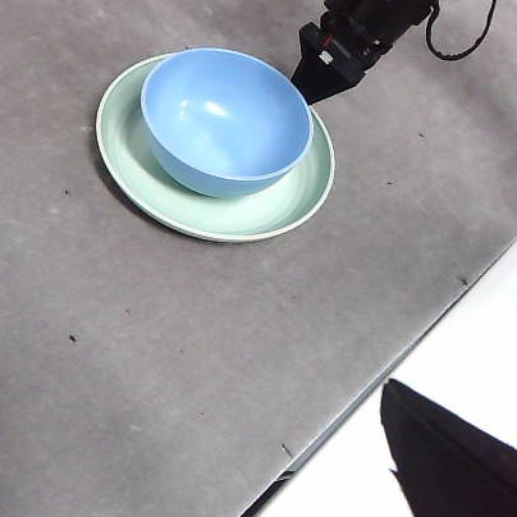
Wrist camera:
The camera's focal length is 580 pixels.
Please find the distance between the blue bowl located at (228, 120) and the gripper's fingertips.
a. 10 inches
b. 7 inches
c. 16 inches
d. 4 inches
c
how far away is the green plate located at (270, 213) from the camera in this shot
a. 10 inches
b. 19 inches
b
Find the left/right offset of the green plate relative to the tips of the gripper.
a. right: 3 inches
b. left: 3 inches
a
